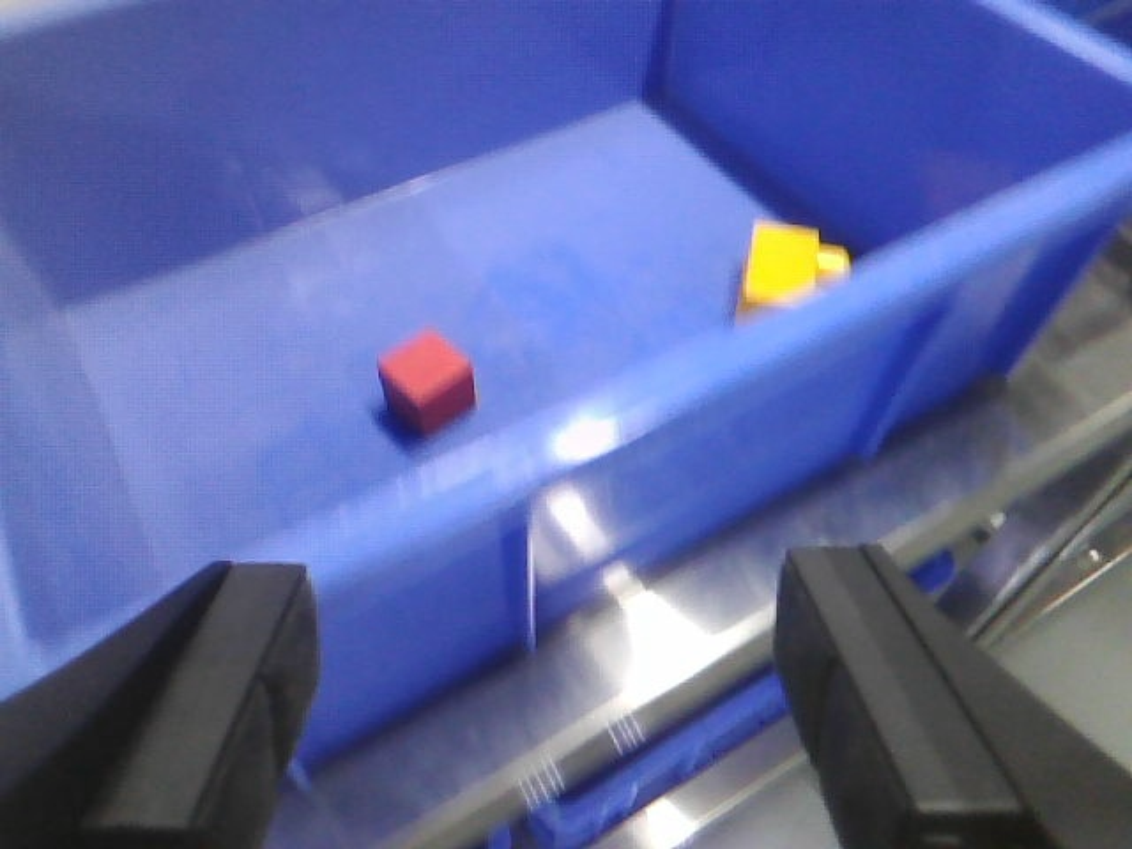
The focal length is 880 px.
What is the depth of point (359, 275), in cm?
52.1
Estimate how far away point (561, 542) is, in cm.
32.2
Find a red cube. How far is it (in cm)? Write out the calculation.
Pixel: (428, 379)
Edges: (387, 405), (465, 359)
Size in the image = sqrt((465 - 387)^2 + (405 - 359)^2) = 91 px
Real size ≈ 4.7 cm
Depth = focal length * real size / size in the image = 880 * 4.7 / 91 = 45.5 cm
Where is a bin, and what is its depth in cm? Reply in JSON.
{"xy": [584, 443], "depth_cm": 25.4}
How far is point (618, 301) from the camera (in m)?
0.499
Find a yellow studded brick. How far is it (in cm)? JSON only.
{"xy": [787, 264], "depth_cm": 47.3}
